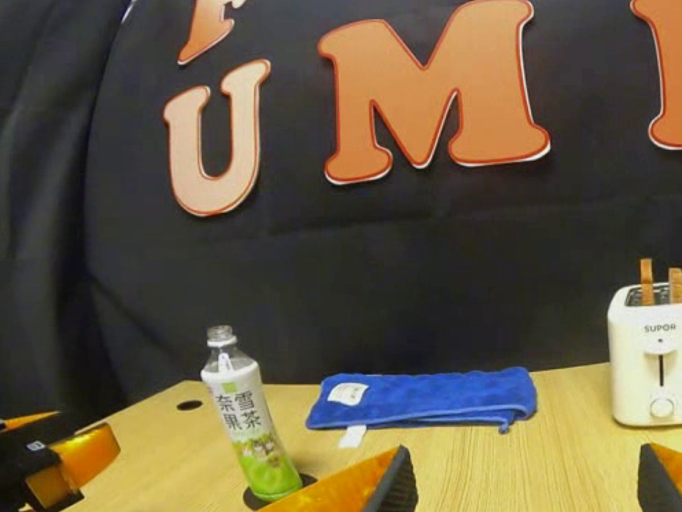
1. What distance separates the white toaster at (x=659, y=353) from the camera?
35.7 cm
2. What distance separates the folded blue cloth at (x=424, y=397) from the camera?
57.5 cm
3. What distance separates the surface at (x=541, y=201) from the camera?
60.0 cm
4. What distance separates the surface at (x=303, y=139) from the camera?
71.9 cm
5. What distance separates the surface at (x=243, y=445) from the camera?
38.6 cm
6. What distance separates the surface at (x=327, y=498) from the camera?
11.5 cm
